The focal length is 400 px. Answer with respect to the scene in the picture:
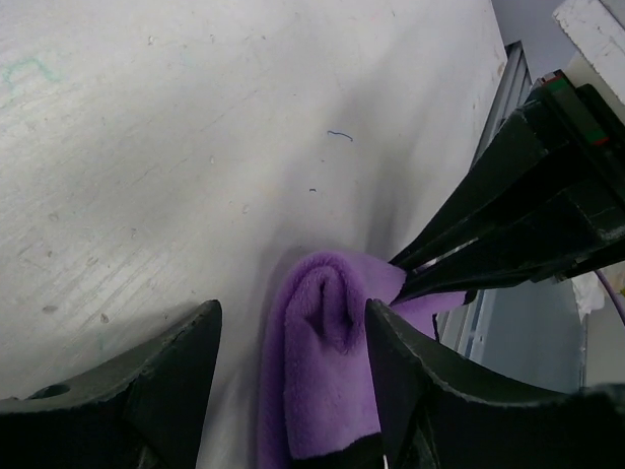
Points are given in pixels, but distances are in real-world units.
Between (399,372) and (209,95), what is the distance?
129 millimetres

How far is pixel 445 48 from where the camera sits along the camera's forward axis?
1.223 ft

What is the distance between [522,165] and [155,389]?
0.464 feet

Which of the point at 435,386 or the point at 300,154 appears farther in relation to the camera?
the point at 300,154

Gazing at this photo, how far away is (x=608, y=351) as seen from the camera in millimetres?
743

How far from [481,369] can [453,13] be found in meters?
0.417

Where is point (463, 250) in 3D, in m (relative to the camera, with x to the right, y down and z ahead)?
(0.069, 0.007, 0.180)

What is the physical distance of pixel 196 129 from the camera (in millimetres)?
156

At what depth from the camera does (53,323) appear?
112mm

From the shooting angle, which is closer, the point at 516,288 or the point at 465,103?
the point at 465,103

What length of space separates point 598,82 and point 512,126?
2.9 cm

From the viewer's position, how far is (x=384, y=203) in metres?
0.258

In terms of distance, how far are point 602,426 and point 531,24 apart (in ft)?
2.295

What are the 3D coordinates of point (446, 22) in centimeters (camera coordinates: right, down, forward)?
(13.1, -20.5, 38.2)

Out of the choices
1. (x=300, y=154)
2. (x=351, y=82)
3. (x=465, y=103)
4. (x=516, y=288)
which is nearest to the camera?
(x=300, y=154)

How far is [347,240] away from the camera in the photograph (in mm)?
224

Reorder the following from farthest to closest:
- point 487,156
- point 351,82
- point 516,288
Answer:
point 516,288
point 351,82
point 487,156

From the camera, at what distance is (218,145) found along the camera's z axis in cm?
16.3

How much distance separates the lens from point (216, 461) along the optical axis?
0.146 metres

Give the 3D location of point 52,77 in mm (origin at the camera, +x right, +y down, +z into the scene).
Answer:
(-78, -47, 119)

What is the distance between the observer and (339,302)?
0.160 meters

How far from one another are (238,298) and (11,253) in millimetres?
79
